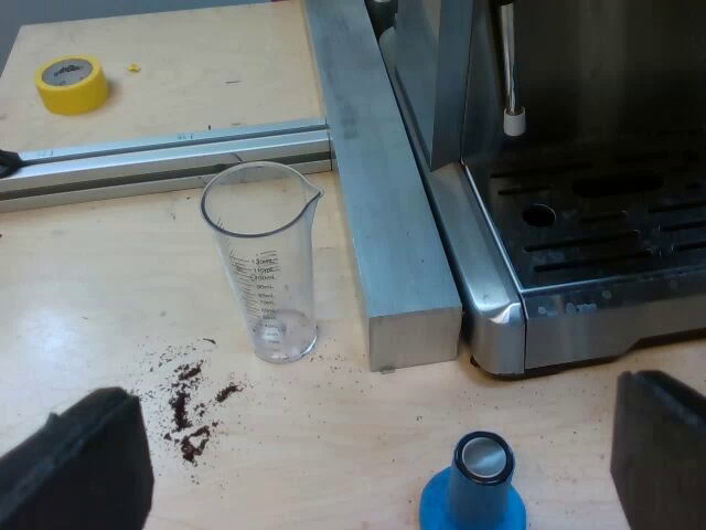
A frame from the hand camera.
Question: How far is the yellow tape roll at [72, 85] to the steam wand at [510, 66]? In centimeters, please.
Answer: 36.4

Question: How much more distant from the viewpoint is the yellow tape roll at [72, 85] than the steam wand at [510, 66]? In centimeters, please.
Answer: 17.4

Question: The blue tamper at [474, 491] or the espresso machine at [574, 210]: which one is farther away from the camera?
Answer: espresso machine

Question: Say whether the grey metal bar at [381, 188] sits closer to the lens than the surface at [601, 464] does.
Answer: No.

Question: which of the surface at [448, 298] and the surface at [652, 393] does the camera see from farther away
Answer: surface at [448, 298]

